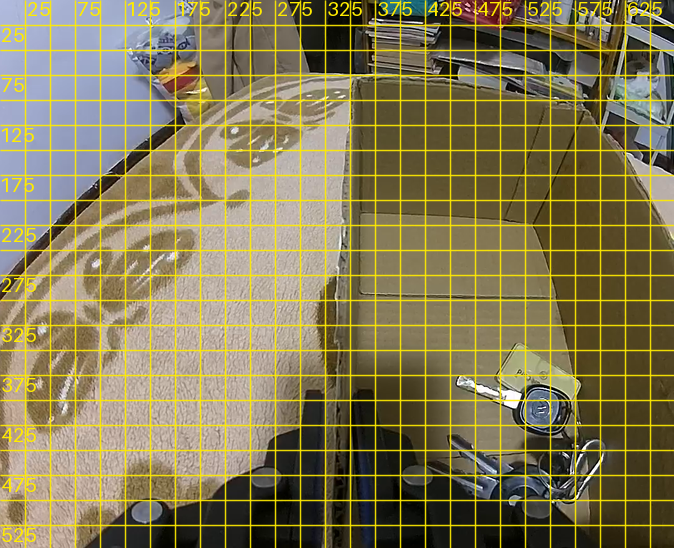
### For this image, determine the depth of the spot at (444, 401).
19.5 cm

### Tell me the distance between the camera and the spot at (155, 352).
23.0 cm

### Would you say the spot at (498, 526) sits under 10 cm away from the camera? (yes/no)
Yes

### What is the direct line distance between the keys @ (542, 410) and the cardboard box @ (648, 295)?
8.3 cm

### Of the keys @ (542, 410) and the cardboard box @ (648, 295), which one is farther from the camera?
The keys

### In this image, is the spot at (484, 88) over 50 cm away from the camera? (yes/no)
No

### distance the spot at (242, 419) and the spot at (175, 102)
110.1 cm

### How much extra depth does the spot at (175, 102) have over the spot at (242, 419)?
81.1 cm

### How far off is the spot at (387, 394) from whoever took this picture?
19.8 cm

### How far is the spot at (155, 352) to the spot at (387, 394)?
15.1 cm

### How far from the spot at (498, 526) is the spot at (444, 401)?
13.6 cm

